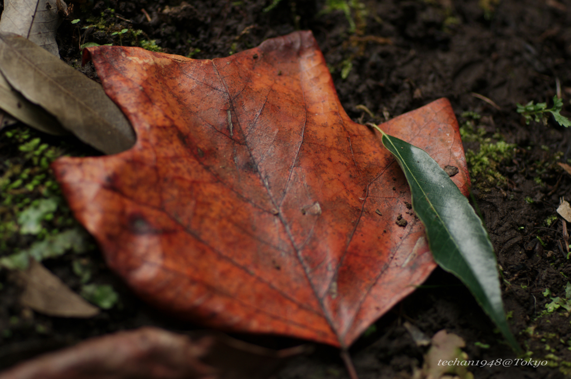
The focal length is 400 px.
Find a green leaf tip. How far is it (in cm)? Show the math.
Pixel: (452, 229)
Edge pixels: (372, 125), (521, 351)
Size in the image = √((521 - 372)² + (351 - 125)²) = 271 px
True size ≈ 8.5 cm
Distance = focal length · true size / size in the image = 400 · 8.5 / 271 = 12.5 cm
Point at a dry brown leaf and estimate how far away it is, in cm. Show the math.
Pixel: (51, 294)
Edge pixels: (14, 272), (90, 316)
Size in the image = √((90 - 14)² + (316 - 272)²) = 88 px
True size ≈ 2.4 cm
Distance = focal length · true size / size in the image = 400 · 2.4 / 88 = 10.9 cm
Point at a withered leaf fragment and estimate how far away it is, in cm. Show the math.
Pixel: (256, 191)
Edge pixels: (58, 160), (427, 248)
Size in the image = √((427 - 58)² + (248 - 160)²) = 379 px
True size ≈ 11.8 cm
Distance = focal length · true size / size in the image = 400 · 11.8 / 379 = 12.5 cm
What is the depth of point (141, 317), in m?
0.111
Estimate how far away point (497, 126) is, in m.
0.185
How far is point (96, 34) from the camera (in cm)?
15.7
